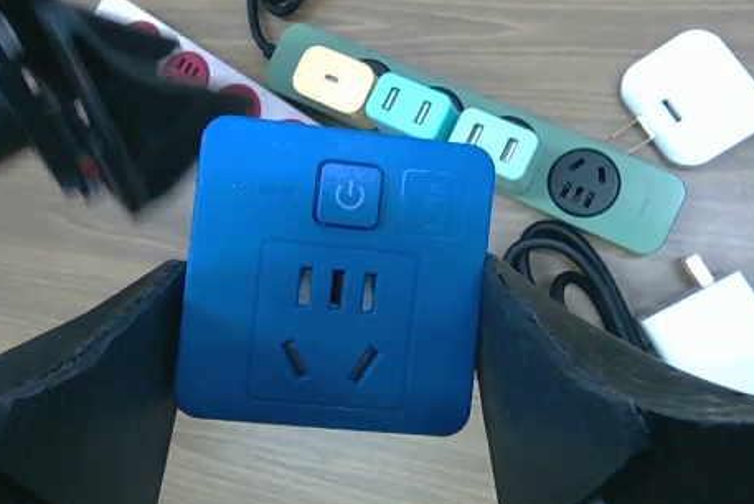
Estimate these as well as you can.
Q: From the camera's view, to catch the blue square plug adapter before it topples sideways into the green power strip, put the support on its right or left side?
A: Right
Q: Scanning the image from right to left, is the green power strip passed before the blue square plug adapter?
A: Yes
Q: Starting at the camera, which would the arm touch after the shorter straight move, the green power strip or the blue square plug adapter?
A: The blue square plug adapter
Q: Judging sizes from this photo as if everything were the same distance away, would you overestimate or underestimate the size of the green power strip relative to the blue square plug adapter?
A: Underestimate
